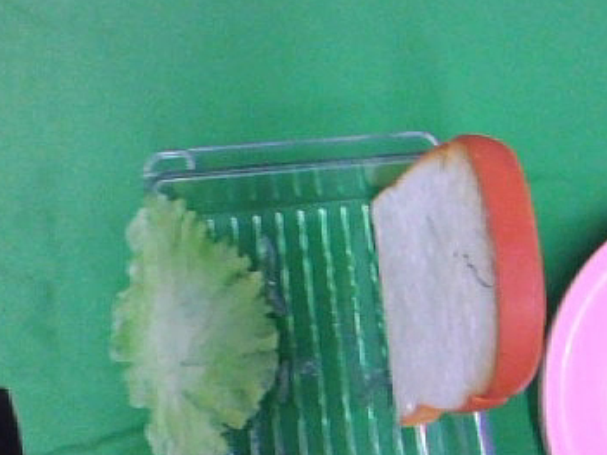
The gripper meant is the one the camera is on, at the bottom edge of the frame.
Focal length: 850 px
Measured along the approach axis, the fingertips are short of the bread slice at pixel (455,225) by 18.8 centimetres.
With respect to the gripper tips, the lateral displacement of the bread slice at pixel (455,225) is 3.7 centimetres right.
